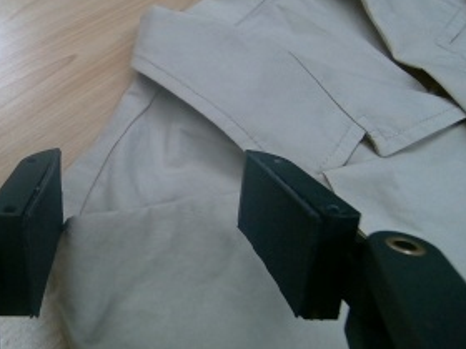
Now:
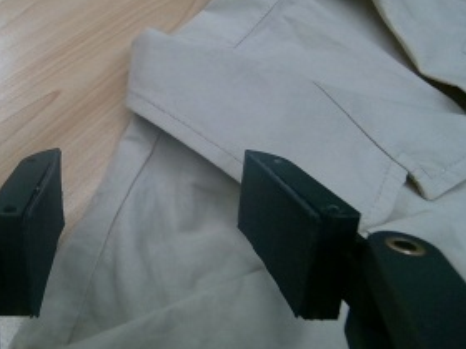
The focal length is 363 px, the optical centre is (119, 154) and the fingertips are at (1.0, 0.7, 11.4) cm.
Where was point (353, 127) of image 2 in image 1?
[322, 92]
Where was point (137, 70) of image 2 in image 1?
[142, 38]
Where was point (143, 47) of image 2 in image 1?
[149, 19]
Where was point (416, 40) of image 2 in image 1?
[394, 31]
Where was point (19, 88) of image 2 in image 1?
[39, 53]
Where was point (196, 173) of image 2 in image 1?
[185, 120]
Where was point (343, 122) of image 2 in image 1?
[313, 87]
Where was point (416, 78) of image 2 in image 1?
[388, 62]
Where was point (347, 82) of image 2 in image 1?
[326, 62]
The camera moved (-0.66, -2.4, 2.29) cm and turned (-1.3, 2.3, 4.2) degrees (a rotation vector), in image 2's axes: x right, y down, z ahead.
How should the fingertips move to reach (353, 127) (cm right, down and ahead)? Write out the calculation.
In image 1: (322, 92)
Lens distortion: small
Corrected for the turn = (322, 92) rotated by (1.3, -2.3, -4.2) degrees = (299, 71)
Shift in y = 71 − 127 = -56 px
Pixels from centre = 71 − 154 = -83 px
Depth = (focal length × move down − pixels from centre × move ahead) ÷ shift = (363 × (-2.4) − (-83) × 2.29) ÷ (-56) = (-871.2 − (-190.07)) ÷ (-56) = -681.13 ÷ (-56) = 12.2 cm
Right of the camera = (x − centre x) × depth ÷ focal length = (353 − 119) × 12.2 ÷ 363 = 7.9 cm
Down from the camera = (y − centre y) × depth ÷ focal length = (127 − 154) × 12.2 ÷ 363 = -0.9 cm
Offset = (right, down, depth) − fingertips = (7.9, -0.9, 12.2) − (1.0, 0.7, 11.4) = (6.9, -1.6, 0.8) cm
Would the fingertips close on that exact spot? no
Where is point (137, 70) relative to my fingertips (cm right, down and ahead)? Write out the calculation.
In image 1: (142, 38)
Lens distortion: small
Corrected for the turn = (142, 38) rotated by (1.3, -2.3, -4.2) degrees = (119, 28)
Shift in y = 28 − 70 = -42 px
Pixels from centre = 28 − 154 = -126 px
Depth = (focal length × move down − pixels from centre × move ahead) ÷ shift = (363 × (-2.4) − (-126) × 2.29) ÷ (-42) = (-871.2 − (-288.54)) ÷ (-42) = -582.66 ÷ (-42) = 13.9 cm
Right of the camera = (x − centre x) × depth ÷ focal length = (137 − 119) × 13.9 ÷ 363 = 0.7 cm
Down from the camera = (y − centre y) × depth ÷ focal length = (70 − 154) × 13.9 ÷ 363 = -3.2 cm
Offset = (right, down, depth) − fingertips = (0.7, -3.2, 13.9) − (1.0, 0.7, 11.4) = (-0.3, -3.9, 2.5) cm
Would the fingertips close on that exact spot? no
